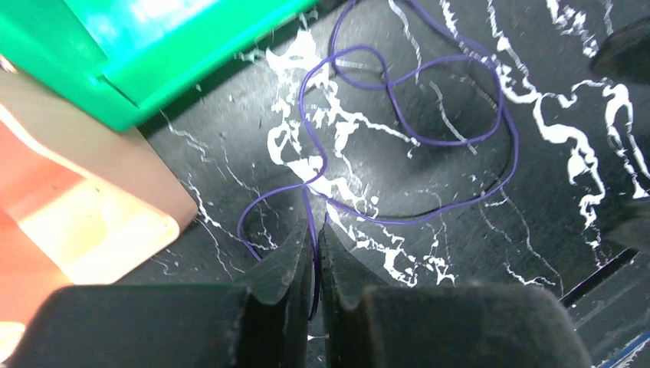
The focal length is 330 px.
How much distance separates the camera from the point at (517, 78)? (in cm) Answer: 20.5
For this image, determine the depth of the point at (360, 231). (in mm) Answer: 206
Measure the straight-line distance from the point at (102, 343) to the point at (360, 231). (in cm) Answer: 18.3
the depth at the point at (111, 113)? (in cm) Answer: 14.1
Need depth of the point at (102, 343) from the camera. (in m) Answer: 0.030
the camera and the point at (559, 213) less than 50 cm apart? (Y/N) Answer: Y
